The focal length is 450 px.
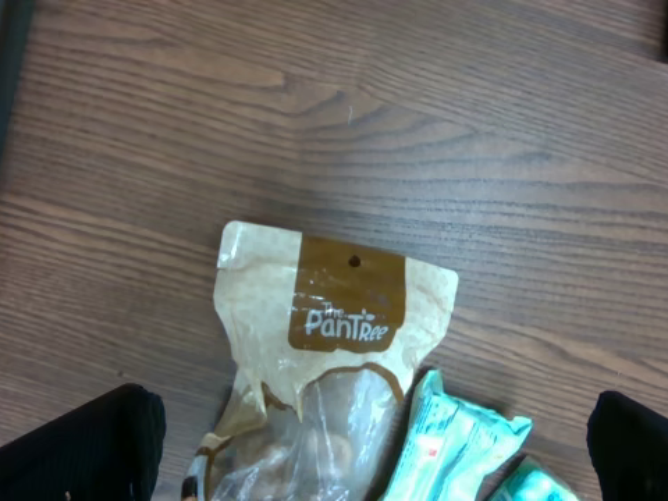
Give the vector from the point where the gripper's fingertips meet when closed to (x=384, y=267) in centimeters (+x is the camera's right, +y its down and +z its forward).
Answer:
(2.4, -2.3, 18.1)

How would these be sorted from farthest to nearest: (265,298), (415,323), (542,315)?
1. (542,315)
2. (415,323)
3. (265,298)

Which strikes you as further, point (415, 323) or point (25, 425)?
point (25, 425)

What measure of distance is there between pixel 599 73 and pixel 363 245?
0.658ft

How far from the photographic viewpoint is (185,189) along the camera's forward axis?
30.4 centimetres

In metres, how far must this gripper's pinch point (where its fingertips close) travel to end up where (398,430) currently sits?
0.218

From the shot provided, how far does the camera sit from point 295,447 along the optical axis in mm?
268

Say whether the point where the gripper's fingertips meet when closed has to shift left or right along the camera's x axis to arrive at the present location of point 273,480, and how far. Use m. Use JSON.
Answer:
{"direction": "left", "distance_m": 0.042}

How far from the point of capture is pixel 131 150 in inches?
11.98

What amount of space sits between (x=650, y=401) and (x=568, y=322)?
0.279ft

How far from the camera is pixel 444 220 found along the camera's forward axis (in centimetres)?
30.1

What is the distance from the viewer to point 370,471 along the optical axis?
289 mm

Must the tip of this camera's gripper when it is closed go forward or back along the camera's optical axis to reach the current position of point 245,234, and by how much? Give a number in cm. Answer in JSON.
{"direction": "forward", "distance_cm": 16.1}

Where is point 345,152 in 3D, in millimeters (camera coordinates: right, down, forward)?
(8, -65, 301)

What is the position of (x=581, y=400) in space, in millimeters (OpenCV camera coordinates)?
(174, 105, 303)

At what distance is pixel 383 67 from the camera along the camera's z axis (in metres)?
0.298

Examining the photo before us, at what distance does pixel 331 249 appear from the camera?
26.7 cm

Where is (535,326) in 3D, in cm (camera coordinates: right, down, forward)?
(13.9, 5.2, 30.1)

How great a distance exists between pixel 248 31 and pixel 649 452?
309 millimetres

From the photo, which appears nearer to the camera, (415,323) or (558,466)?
(415,323)

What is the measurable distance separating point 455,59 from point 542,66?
6.0 cm

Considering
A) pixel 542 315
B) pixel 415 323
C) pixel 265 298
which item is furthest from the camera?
pixel 542 315

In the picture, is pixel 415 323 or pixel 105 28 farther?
pixel 105 28

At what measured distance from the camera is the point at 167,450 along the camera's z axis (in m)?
0.311

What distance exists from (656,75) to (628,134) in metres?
0.045

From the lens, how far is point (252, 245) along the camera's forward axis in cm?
25.6

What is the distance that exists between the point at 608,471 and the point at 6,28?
0.368 m
